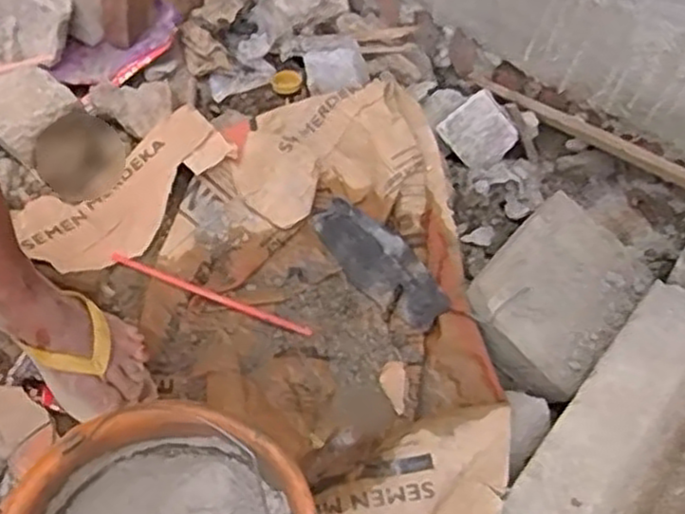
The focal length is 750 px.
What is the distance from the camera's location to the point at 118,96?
96.7 cm

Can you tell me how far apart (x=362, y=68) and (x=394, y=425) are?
494mm

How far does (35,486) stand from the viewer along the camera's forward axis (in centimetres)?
57.7

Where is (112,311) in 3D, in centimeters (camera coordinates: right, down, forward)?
(-26.6, 6.3, 84.8)

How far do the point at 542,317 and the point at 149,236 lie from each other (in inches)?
18.46

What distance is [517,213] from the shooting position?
101.9cm

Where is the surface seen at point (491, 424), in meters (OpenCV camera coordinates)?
(0.156, 0.176, 0.778)

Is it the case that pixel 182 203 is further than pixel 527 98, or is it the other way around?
pixel 527 98

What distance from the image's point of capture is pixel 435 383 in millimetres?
866

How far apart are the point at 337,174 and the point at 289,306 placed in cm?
18.7

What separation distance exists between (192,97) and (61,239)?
27.8cm

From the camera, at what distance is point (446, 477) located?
0.748 meters

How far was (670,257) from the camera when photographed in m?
1.006

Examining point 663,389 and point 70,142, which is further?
point 70,142

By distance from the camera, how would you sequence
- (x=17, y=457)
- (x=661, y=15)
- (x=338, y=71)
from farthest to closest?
(x=338, y=71), (x=661, y=15), (x=17, y=457)

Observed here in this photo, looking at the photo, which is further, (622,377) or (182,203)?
(182,203)

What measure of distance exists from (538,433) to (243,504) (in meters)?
0.357

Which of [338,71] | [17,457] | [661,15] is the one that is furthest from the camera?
[338,71]

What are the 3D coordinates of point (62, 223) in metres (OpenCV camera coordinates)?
(-0.342, -0.041, 0.900)

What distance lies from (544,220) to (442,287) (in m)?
0.153

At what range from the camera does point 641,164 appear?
984 millimetres

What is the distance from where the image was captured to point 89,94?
3.184ft

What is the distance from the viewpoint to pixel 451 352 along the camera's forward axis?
860 millimetres
